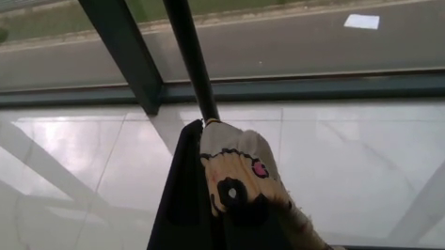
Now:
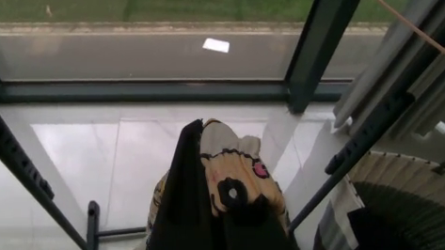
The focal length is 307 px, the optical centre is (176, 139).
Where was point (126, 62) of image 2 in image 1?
[291, 55]
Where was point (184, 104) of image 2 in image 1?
[361, 100]
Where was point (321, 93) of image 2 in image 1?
out of view
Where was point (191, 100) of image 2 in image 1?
[370, 95]
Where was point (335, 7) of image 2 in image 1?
out of view
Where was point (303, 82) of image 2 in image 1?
out of view
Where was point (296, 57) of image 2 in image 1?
out of view
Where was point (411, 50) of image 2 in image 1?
out of view
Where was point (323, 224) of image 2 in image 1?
out of view
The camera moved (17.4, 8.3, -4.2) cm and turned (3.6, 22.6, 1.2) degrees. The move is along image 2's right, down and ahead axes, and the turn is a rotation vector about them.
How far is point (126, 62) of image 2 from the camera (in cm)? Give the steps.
Match in image 1: (291, 55)
Lens distortion: small
Corrected for the turn = (291, 55) rotated by (-3.6, -22.6, -1.2) degrees = (163, 79)
Shift in x = 163 - 126 = 37 px
Pixels from centre = 163 - 176 = -13 px
Depth = (focal length * move right - pixels from centre * move ahead) / shift = (307 * 17.4 - (-13) * (-4.2)) / 37 = (5341.8 - 54.6) / 37 = 5287.2 / 37 = 142.9 cm
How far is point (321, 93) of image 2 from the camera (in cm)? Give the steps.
Match in image 1: out of view, so can't triangulate
Depth: about 144.9 cm
